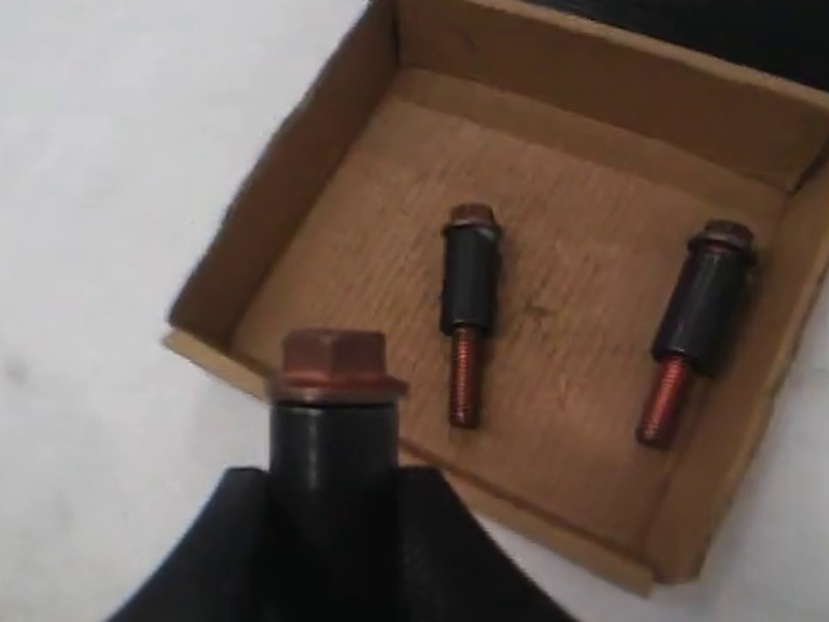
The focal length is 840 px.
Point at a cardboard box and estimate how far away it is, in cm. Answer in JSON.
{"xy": [588, 86], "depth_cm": 28.9}
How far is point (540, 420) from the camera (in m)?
0.262
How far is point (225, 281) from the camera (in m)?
0.277
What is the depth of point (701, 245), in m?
0.263
